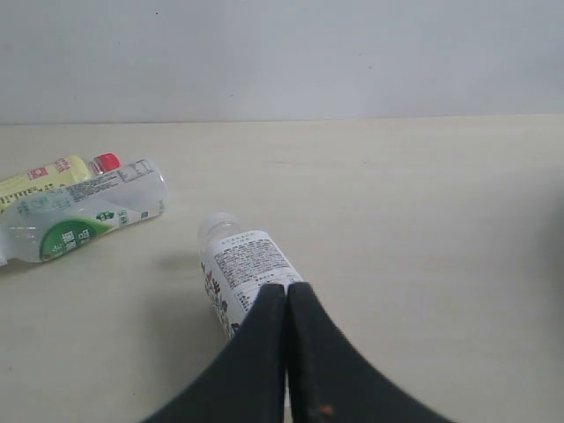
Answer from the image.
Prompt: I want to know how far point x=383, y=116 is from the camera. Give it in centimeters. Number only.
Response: 69.4

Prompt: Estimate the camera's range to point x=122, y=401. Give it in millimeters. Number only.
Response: 300

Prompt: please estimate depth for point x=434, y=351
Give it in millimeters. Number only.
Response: 331

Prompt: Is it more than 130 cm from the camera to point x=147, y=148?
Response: No

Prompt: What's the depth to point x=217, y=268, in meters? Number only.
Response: 0.322

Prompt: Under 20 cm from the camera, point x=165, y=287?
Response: No

